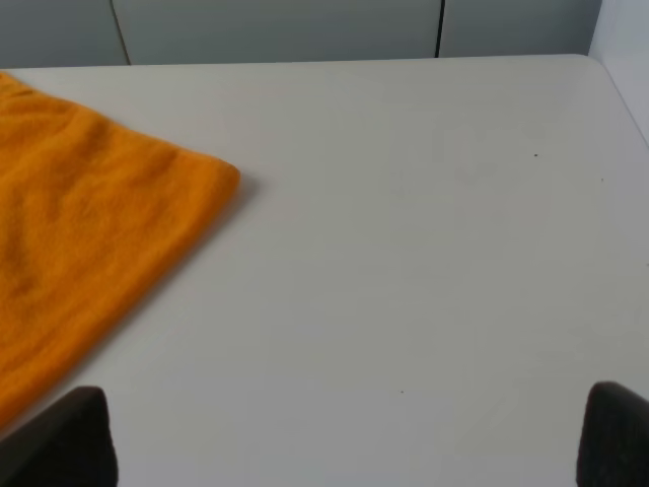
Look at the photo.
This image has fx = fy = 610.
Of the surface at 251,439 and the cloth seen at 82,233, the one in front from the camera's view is the surface at 251,439.
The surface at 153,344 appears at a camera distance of 38.4 cm.
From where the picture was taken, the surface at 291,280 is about 41.8 cm away.
